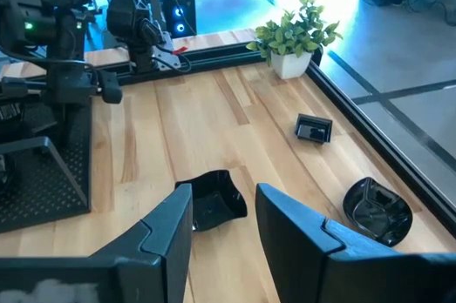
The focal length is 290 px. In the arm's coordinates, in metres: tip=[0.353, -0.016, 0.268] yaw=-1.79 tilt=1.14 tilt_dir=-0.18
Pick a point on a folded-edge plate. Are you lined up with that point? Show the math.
Folded-edge plate: at (214, 198)
Spot straight below the gripper: below the image
Gap right in the image ~ -0.018 m
Gap up in the image ~ 0.189 m
Image right, in the arm's axes = (cos(yaw), sin(yaw)) = (cos(-1.79), sin(-1.79)) = (-0.217, -0.976)
Image up, in the arm's axes = (-sin(yaw), cos(yaw)) = (0.976, -0.217)
Move = gap right * image right + gap up * image up = -0.018 * (-0.217, -0.976) + 0.189 * (0.976, -0.217) = (0.188, -0.023) m
Goal = tip + move = (0.353, -0.016) + (0.188, -0.023) = (0.541, -0.039) m
Distance to move = sqrt(0.188**2 + (-0.023)**2) = 0.189 m
Lined up (within 0.02 m)? 0.189 >= 0.02, so no
